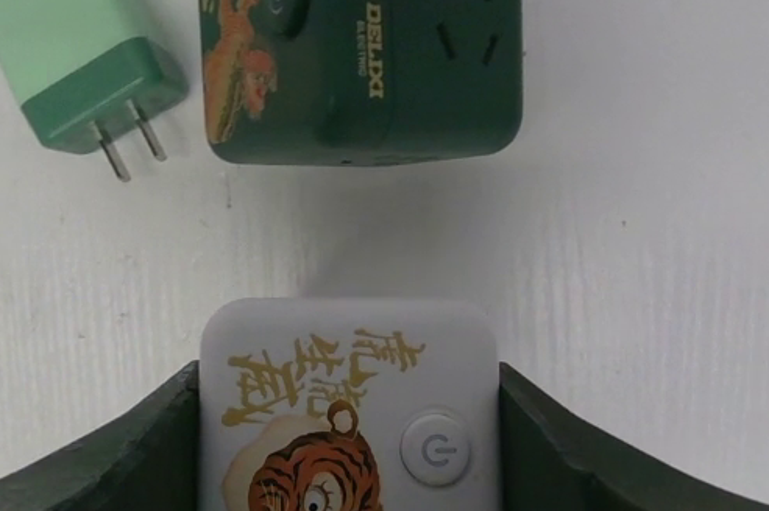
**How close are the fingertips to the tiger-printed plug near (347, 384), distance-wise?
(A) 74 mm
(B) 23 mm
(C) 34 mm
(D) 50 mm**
(C)

